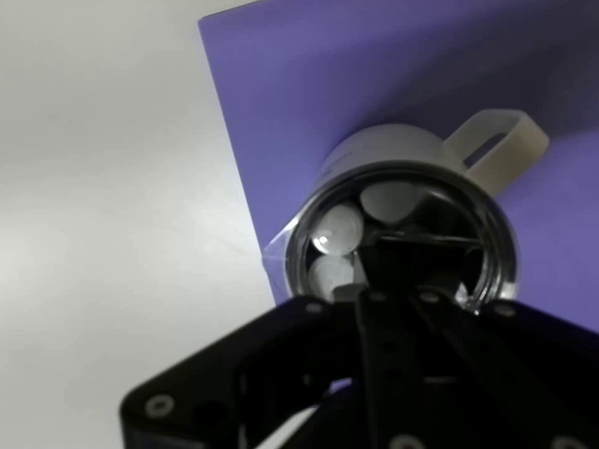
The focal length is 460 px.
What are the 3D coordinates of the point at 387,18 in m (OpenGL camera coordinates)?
(0.045, 0.106, -0.235)

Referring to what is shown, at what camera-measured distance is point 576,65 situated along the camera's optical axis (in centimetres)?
22.9

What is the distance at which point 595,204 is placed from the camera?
0.251 m

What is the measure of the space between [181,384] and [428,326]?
0.061 metres

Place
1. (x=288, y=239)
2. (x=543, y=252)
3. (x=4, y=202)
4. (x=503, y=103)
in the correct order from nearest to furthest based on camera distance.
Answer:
(x=288, y=239) < (x=503, y=103) < (x=543, y=252) < (x=4, y=202)

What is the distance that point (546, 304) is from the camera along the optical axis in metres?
0.274

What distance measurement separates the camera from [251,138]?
0.879 ft

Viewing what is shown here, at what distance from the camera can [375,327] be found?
107 millimetres

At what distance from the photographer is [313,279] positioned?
0.193 meters

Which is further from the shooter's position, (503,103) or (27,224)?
(27,224)

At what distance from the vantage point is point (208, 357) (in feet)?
0.327

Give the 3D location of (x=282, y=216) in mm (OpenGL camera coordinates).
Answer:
(-11, 5, -282)

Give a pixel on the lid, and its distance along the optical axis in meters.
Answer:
[337, 229], 0.183 meters

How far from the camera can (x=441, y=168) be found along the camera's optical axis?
16.1cm

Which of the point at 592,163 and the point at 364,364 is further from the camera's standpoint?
the point at 592,163

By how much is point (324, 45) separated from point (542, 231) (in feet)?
0.523

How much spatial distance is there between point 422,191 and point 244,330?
0.092m

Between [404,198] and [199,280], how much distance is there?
178 mm
